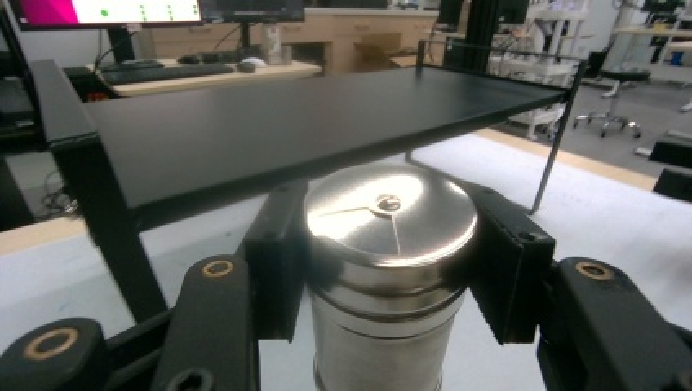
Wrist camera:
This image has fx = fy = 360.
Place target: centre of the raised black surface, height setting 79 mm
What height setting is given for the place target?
79 mm

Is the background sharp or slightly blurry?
Slightly blurry

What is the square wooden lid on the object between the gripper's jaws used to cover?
The top of that object is round and shiny metal, not square and wooden.

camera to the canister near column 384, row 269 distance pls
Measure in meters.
0.062 m

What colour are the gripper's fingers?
Black

